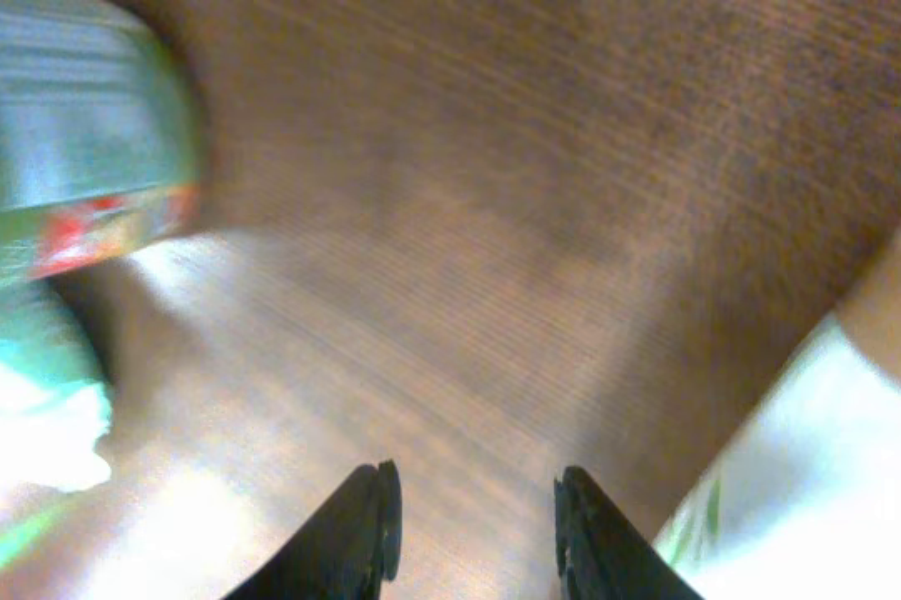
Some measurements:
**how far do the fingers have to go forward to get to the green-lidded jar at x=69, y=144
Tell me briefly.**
Approx. 4.2 cm.

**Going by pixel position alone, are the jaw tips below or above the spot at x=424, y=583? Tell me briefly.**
The jaw tips appear above the spot at x=424, y=583 in the photo.

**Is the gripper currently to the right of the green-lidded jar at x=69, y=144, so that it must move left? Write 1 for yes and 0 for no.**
1

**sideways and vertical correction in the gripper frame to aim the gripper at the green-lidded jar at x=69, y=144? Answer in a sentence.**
Shift 8.2 cm left and 5.4 cm up.

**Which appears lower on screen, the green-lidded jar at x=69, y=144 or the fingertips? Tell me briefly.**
In the picture, the fingertips appear lower than the green-lidded jar at x=69, y=144.

